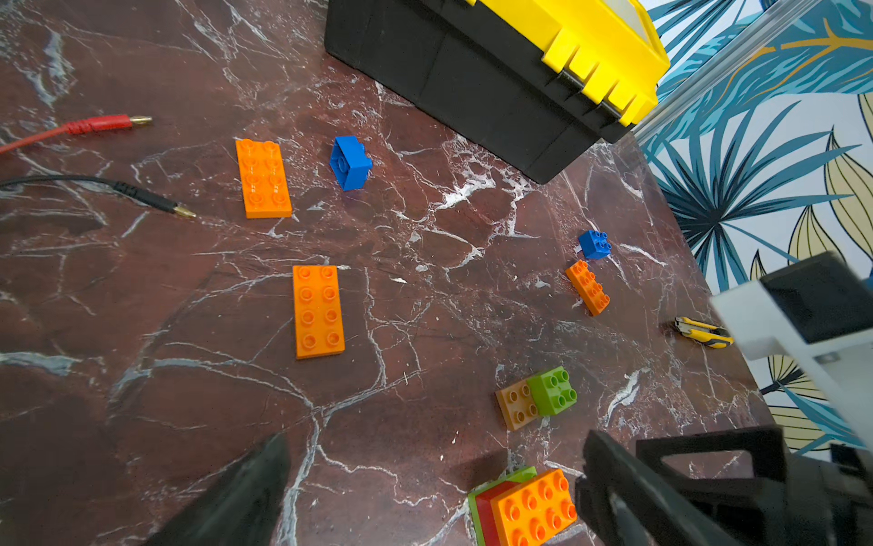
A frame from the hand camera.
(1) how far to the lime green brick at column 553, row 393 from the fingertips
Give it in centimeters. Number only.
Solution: 20.9
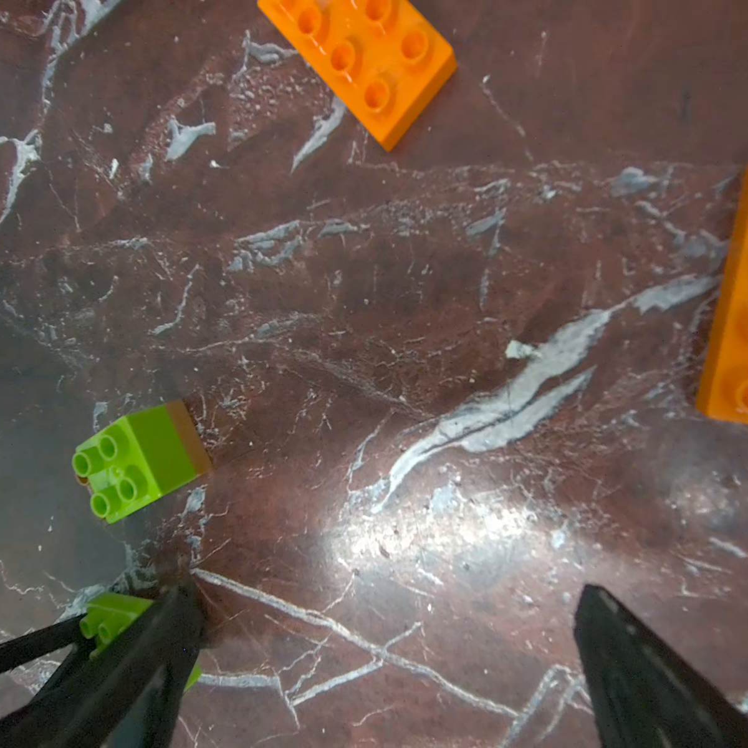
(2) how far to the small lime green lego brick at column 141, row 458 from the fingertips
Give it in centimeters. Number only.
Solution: 11.1
